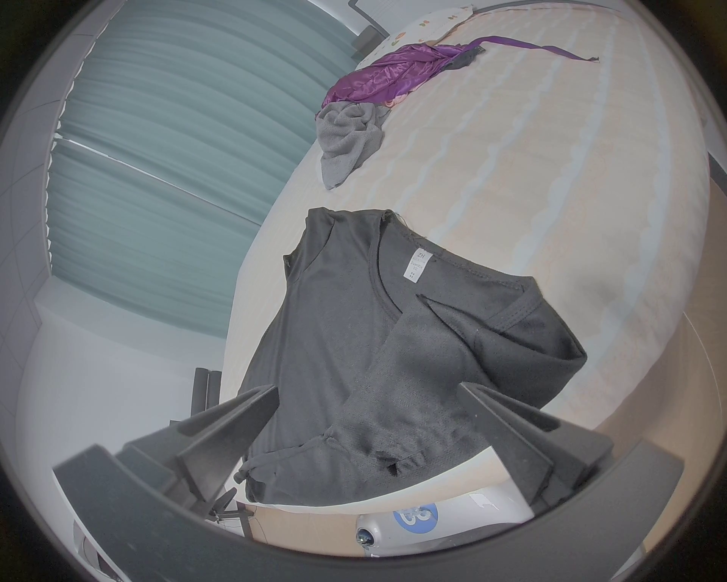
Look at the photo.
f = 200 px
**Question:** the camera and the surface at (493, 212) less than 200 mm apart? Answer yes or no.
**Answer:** yes

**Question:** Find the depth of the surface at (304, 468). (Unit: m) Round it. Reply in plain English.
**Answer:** The range from the camera to the surface at (304, 468) is 0.19 m.

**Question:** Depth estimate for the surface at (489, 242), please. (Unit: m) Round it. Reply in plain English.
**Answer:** From the lens, the surface at (489, 242) is about 0.14 m away.

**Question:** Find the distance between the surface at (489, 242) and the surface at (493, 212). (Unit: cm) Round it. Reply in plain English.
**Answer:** The 3D distance between the surface at (489, 242) and the surface at (493, 212) comes to 3 cm.

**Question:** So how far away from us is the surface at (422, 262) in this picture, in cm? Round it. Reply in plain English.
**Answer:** The surface at (422, 262) has a depth from the camera of 18 cm.

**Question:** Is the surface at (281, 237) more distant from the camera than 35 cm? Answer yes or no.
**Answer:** yes

